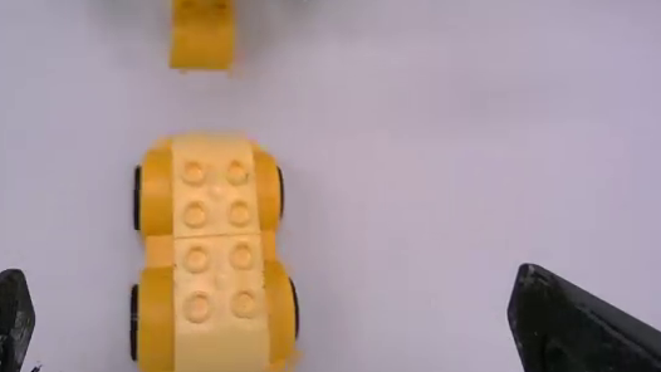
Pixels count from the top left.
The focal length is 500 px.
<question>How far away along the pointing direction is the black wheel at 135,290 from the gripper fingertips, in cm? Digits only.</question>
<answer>6.0</answer>
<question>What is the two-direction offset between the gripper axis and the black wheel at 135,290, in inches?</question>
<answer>left: 1.9, down: 2.4</answer>
